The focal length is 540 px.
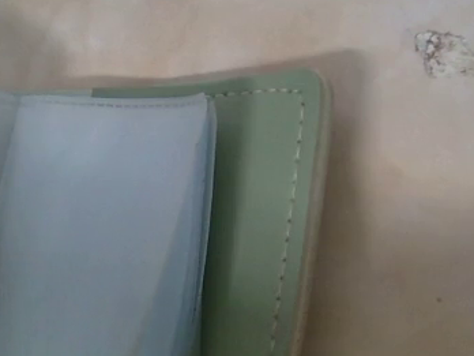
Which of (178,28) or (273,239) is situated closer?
(273,239)

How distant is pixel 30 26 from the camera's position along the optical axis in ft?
0.43

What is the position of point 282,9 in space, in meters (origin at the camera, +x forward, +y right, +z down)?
(0.100, 0.008, -0.030)

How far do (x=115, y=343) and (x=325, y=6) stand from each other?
7.1 cm

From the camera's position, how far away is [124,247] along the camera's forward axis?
9.6 centimetres

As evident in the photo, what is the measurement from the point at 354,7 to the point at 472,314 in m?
0.05

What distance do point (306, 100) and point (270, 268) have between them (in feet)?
0.09

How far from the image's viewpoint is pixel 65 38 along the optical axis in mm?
126

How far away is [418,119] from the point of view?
0.09 metres

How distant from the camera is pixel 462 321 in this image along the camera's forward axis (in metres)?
0.08

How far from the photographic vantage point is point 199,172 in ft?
0.30

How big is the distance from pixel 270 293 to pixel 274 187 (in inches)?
0.67

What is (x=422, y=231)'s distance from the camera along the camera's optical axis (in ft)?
0.27

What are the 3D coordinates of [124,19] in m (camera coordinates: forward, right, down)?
(0.118, -0.024, -0.034)

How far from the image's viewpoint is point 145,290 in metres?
0.09
